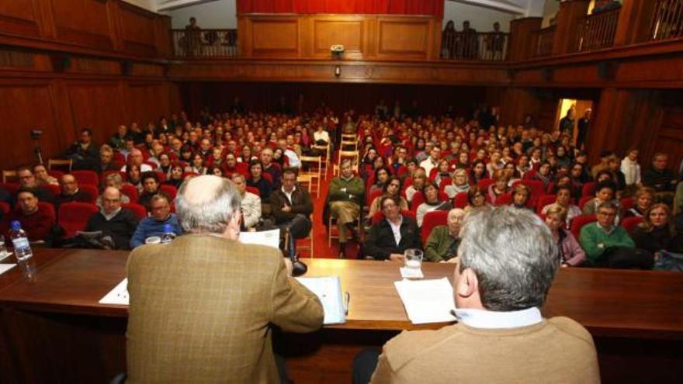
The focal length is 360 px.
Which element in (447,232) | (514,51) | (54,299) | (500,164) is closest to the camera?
(54,299)

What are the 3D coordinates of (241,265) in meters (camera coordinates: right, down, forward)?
(-0.33, 0.25, 1.22)

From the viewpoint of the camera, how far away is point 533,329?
0.91 m

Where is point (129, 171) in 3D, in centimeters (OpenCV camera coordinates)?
(-329, -31, 565)

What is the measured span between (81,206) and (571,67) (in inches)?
381

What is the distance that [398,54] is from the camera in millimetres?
11562

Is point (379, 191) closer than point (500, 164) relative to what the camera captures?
Yes

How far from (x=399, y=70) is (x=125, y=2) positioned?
8.05m

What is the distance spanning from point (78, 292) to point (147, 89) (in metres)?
11.0

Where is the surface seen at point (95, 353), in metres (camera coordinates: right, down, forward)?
(-1.49, 0.98, 2.21)

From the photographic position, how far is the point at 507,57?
1181 cm

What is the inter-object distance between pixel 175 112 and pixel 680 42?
13.1 meters

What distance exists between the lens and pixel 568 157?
7652mm

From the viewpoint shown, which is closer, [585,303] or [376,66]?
[585,303]

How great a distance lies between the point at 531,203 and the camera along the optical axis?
530cm

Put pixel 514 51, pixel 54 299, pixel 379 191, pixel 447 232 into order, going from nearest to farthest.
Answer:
pixel 54 299 < pixel 447 232 < pixel 379 191 < pixel 514 51

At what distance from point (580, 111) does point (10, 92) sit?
15.2m

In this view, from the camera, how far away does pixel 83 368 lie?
2.14 meters

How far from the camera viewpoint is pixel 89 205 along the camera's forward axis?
407 cm

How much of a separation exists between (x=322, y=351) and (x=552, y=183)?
5188 millimetres

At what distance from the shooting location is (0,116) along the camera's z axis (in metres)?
6.34

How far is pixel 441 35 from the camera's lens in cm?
1157

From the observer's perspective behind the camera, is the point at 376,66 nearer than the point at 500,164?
No
